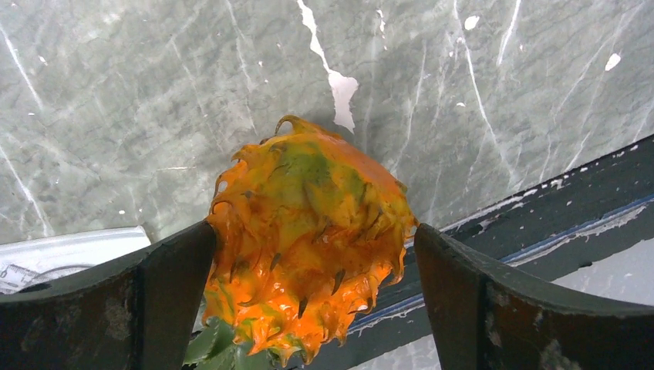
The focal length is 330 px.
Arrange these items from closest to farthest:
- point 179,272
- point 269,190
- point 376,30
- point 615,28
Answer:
1. point 179,272
2. point 269,190
3. point 376,30
4. point 615,28

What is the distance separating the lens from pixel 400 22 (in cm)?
17.8

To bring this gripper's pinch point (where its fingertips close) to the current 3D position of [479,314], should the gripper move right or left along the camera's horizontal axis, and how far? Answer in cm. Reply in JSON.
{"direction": "right", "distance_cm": 4.5}

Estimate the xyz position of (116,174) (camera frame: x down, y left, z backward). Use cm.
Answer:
(-0.7, 12.1, -19.1)

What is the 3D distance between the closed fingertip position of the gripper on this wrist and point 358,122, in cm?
8.1

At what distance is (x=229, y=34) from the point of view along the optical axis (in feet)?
0.545

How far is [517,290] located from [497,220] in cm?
21.0

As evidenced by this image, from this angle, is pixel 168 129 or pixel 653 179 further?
pixel 653 179

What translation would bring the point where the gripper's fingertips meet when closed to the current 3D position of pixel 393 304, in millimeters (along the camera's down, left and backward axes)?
(84, -65, -138)

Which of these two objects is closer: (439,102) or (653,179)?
(439,102)

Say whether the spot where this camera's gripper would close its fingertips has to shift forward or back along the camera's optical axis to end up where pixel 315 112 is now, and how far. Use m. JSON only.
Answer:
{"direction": "forward", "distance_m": 0.044}

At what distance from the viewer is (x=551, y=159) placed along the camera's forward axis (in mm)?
241

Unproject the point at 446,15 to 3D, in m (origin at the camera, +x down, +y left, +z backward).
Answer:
(-0.094, -0.065, -0.179)

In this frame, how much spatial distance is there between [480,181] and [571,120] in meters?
0.072

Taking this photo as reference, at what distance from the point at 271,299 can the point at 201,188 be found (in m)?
0.105

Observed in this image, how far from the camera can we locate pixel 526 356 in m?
0.064

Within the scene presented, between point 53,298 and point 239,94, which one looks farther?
point 239,94

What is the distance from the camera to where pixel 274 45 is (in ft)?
0.565

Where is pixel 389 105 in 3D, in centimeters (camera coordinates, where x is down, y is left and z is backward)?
(-4.9, -3.8, -20.0)

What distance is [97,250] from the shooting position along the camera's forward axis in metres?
0.211

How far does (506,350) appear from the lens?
0.234ft

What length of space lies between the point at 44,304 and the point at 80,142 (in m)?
0.153

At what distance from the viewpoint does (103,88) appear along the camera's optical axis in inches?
6.61

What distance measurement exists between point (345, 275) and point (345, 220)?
0.071 feet

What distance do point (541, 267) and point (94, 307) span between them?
1.084ft

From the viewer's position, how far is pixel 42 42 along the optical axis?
15.4 cm

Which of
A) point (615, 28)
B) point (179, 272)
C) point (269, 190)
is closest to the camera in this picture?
point (179, 272)
